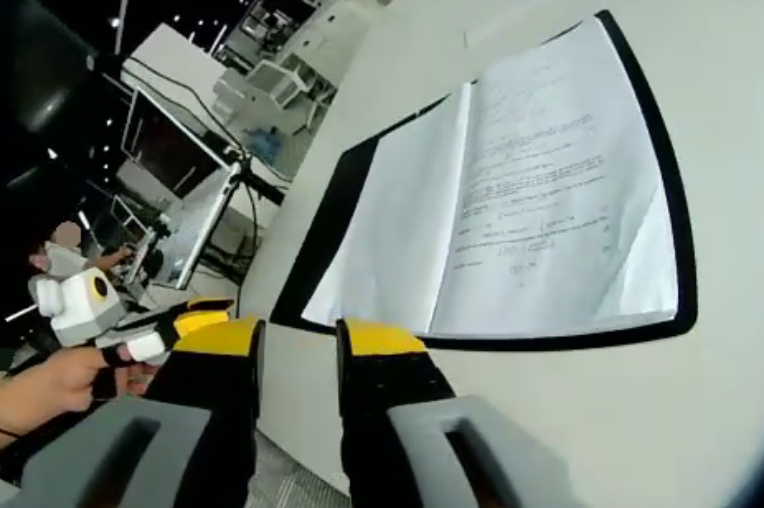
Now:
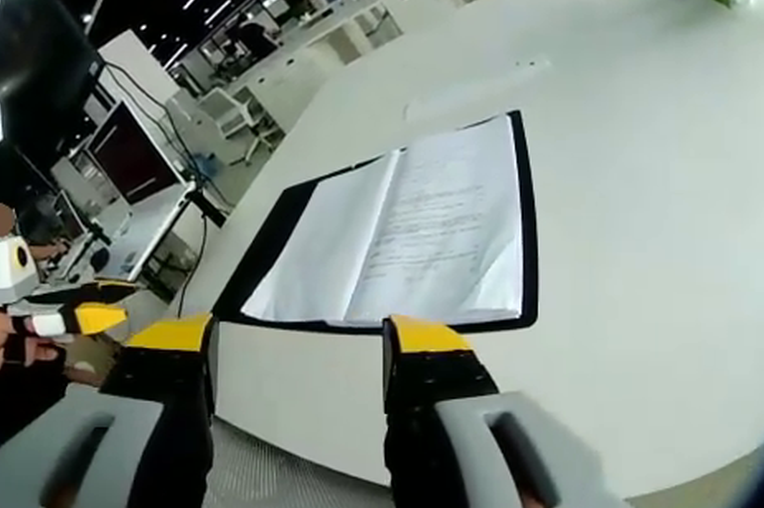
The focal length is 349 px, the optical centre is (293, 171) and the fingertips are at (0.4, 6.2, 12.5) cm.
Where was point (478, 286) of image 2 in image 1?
[621, 275]
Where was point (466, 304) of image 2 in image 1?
[606, 305]
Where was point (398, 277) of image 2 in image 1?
[500, 265]
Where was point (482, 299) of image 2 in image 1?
[628, 296]
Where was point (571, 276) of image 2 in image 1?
[731, 243]
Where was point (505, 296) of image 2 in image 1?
[660, 289]
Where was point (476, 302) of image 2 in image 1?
[620, 302]
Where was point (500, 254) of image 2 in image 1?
[643, 220]
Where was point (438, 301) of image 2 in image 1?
[562, 300]
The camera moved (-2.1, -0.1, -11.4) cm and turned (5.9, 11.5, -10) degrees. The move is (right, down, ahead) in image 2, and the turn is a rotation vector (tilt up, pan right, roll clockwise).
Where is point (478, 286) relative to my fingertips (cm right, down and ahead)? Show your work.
Match in image 1: (621, 275)
Lens distortion: too large to triangulate
Depth ~ 26.3 cm
Right of the camera ~ 16.3 cm
Down from the camera ~ 10.1 cm
From the fingertips = (right, down, depth) - fingertips = (16.3, 10.1, 26.3) - (0.4, 6.2, 12.5) = (15.9, 3.9, 13.8) cm
Is that point where the fingertips would close? no
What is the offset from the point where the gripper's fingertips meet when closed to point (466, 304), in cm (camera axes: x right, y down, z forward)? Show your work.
Match in image 1: (606, 305)
Lens distortion: too large to triangulate
Depth ~ 25.9 cm
Right of the camera ~ 14.9 cm
Down from the camera ~ 11.5 cm
From the fingertips = (right, down, depth) - fingertips = (14.9, 11.5, 25.9) - (0.4, 6.2, 12.5) = (14.5, 5.3, 13.4) cm
Is that point where the fingertips would close? no
